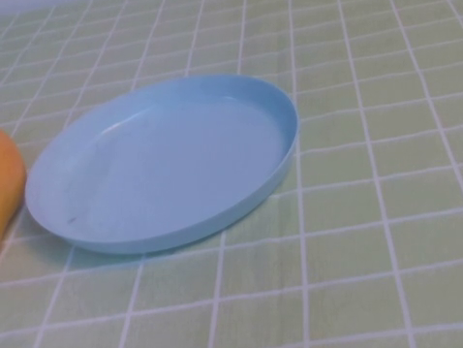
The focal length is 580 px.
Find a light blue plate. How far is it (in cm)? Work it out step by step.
Location: (166, 168)
Opposite edges: (28, 209), (298, 124)
Apparent size = sqrt((298 - 28)^2 + (209 - 124)^2) = 283 px
Actual size ≈ 18.0 cm
Distance = focal length * actual size / apparent size = 580 * 18.0 / 283 = 36.9 cm
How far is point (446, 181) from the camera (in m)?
0.35
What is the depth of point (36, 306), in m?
0.32
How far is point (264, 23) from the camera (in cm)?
55.3
